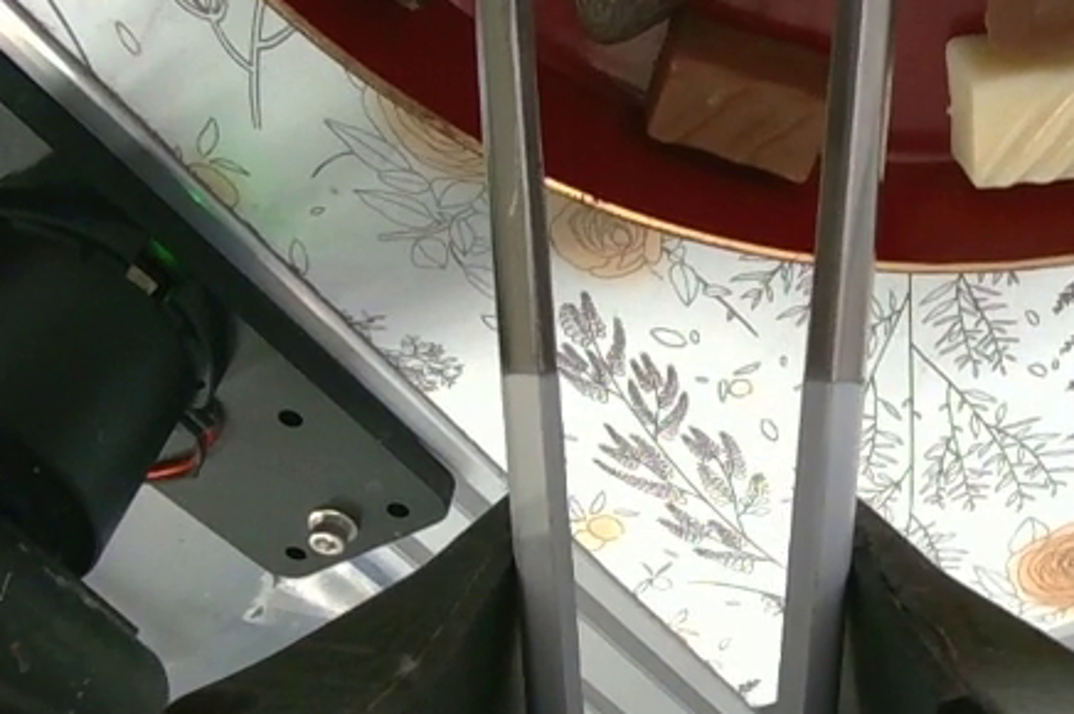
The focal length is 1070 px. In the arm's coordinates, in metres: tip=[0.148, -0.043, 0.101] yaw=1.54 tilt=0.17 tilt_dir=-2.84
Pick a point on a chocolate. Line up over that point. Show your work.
Chocolate: at (742, 80)
Going straight down, the gripper lands at: (707, 222)
Error right in the image ≈ 0.006 m
Error up in the image ≈ 0.025 m
Image right, in the arm's axes = (cos(yaw), sin(yaw)) = (cos(1.54), sin(1.54)) = (0.031, 1.000)
Image up, in the arm's axes = (-sin(yaw), cos(yaw)) = (-1.000, 0.031)
Move = error right × image right + error up × image up = 0.006 × (0.031, 1.000) + 0.025 × (-1.000, 0.031) = (-0.025, 0.007) m
Target = tip + move = (0.148, -0.043) + (-0.025, 0.007) = (0.123, -0.036) m
Distance to move = √((-0.025)² + 0.007²) = 0.026 m
Lined up before moving (within 0.02 m)? 0.026 ≥ 0.02, so no
